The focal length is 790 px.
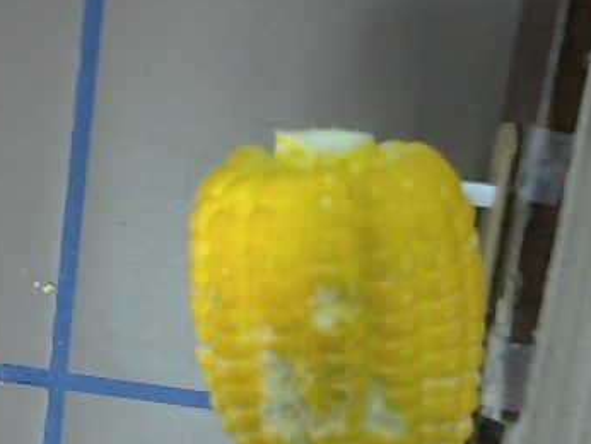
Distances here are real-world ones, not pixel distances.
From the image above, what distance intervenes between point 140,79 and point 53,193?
0.078m

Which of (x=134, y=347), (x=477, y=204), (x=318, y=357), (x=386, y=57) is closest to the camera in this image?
(x=318, y=357)

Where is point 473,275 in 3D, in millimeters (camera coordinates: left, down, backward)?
(-31, 9, -137)

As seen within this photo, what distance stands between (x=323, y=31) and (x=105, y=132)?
12.6 centimetres

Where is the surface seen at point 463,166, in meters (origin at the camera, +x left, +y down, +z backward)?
(-0.087, -0.029, -0.412)

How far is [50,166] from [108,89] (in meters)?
0.052

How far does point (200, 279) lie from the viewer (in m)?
0.138

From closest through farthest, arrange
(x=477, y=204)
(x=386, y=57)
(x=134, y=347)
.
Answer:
1. (x=477, y=204)
2. (x=386, y=57)
3. (x=134, y=347)

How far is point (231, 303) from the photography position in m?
0.131

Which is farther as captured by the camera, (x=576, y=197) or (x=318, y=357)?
(x=576, y=197)

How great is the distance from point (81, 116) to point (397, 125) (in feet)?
0.545

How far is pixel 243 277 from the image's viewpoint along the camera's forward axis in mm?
129

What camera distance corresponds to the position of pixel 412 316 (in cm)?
12.7

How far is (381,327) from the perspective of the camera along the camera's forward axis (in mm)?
126

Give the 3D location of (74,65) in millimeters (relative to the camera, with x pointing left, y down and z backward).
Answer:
(116, -82, -413)

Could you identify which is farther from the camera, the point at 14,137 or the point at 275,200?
the point at 14,137

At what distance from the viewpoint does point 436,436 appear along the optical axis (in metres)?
0.133

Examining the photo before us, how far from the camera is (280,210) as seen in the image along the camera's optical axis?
0.414ft

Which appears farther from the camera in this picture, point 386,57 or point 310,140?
point 386,57

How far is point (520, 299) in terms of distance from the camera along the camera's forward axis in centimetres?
22.6

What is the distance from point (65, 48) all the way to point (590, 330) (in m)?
0.312

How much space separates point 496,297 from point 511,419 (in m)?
0.035

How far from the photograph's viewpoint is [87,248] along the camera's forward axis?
1.400 ft
